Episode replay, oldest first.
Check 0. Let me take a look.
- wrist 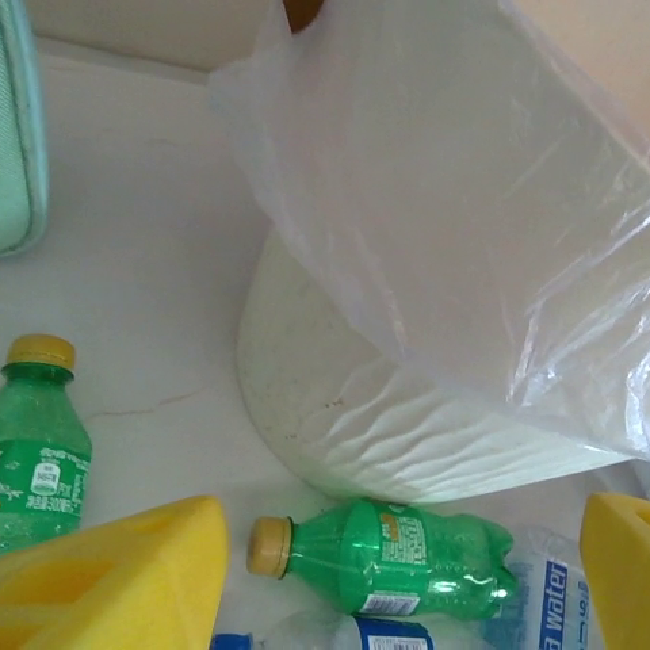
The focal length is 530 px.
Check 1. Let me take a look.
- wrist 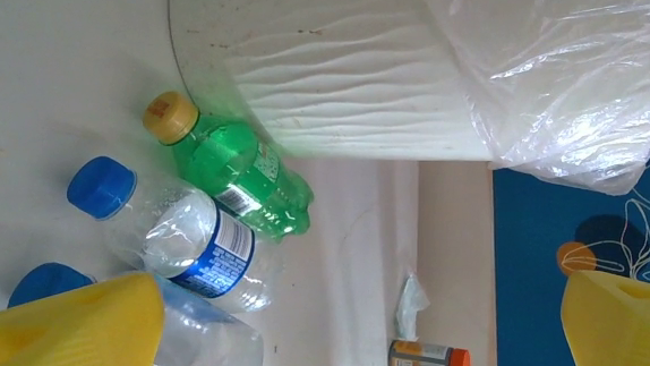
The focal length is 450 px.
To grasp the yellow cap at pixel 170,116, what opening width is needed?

That'd be about 0.029 meters.

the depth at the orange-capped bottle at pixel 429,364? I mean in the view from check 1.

Approximately 0.615 meters.

